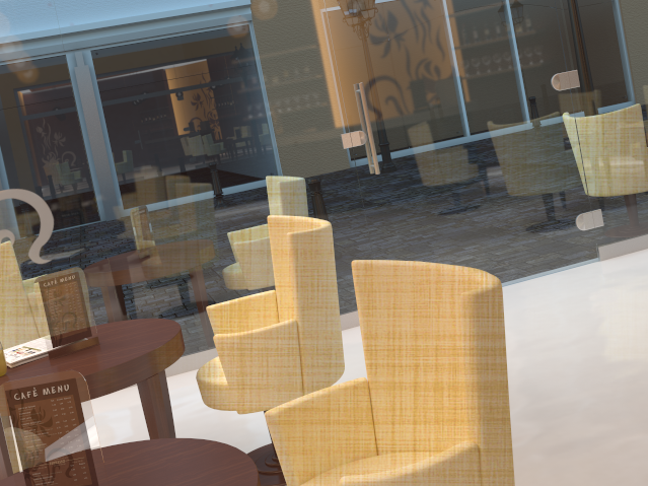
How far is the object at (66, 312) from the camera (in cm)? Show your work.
Opposite edges: (57, 272), (75, 351)
Real span ≈ 33.4 cm
Span in the image = sqrt((75 - 57)^2 + (351 - 272)^2) = 81 px
Focal length ≈ 900 px
Distance from the camera = focal length * real span / span in the image = 900 * 33.4 / 81 = 371.1 cm
